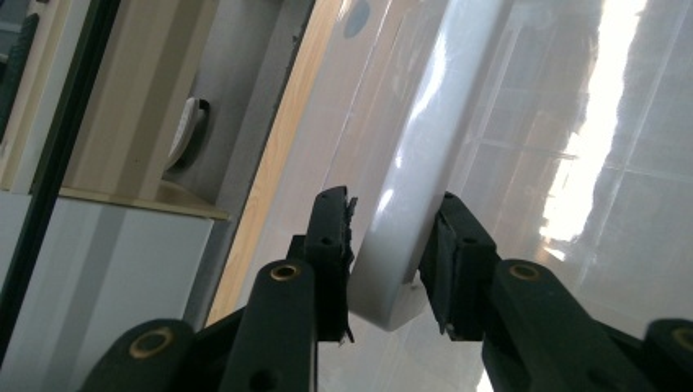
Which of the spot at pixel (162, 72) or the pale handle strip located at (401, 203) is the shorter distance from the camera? That would be the pale handle strip located at (401, 203).
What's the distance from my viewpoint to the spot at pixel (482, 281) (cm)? The camera is 7.7 cm from the spot at pixel (482, 281).
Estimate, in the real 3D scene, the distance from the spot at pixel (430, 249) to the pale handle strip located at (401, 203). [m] Around 0.015 m.
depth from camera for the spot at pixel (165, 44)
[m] The depth is 1.204 m.
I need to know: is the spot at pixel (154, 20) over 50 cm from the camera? Yes.
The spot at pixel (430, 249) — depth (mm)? Depth: 94 mm.
